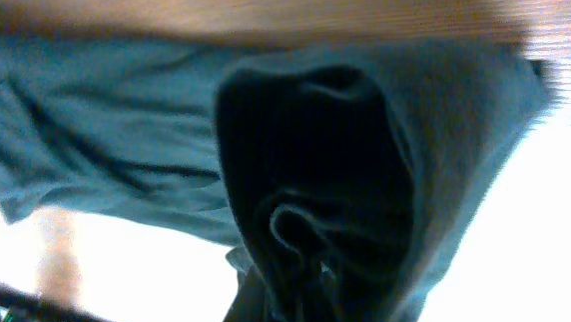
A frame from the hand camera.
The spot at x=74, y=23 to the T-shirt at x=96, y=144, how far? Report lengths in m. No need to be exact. ~0.10 m
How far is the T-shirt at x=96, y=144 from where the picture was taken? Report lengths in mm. Estimated at 298 mm.
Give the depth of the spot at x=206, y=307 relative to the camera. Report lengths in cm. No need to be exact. 39 cm.
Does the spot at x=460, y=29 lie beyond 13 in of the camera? No
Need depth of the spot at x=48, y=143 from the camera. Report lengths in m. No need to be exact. It's roughly 0.30 m from the lens.
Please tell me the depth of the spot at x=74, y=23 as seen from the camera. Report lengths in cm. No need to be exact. The depth is 25 cm.
